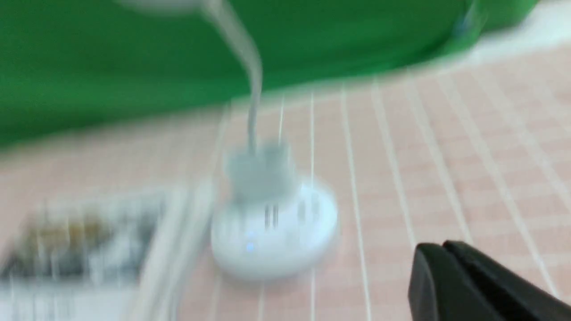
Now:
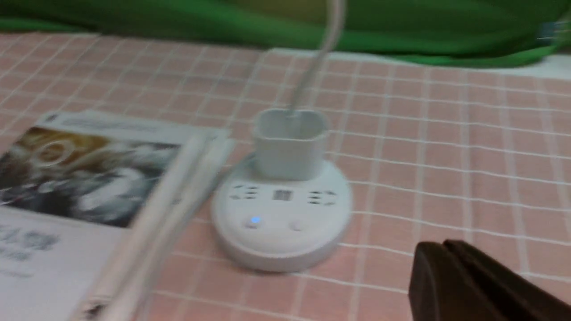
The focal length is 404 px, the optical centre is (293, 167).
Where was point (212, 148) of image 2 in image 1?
[199, 197]
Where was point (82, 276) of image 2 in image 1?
out of view
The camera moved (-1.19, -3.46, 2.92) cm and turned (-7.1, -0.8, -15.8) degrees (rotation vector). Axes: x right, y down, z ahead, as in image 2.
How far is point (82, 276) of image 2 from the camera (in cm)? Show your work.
In image 1: out of view, so can't triangulate
Depth ≈ 33.2 cm
